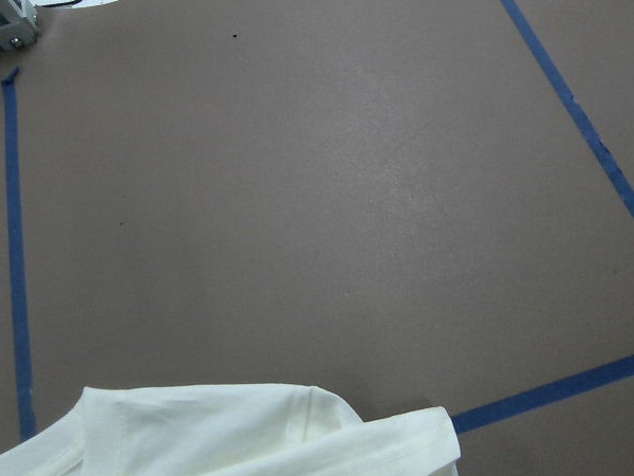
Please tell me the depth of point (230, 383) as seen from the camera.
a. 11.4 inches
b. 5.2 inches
a.
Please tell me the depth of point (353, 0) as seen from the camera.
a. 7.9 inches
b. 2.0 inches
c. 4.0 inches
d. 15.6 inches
d.
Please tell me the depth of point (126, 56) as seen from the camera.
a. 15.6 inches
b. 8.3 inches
a.
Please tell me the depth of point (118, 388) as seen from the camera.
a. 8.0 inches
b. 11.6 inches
b.
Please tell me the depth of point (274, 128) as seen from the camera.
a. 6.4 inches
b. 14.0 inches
b.
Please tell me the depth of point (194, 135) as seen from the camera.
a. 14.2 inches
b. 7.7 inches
a.
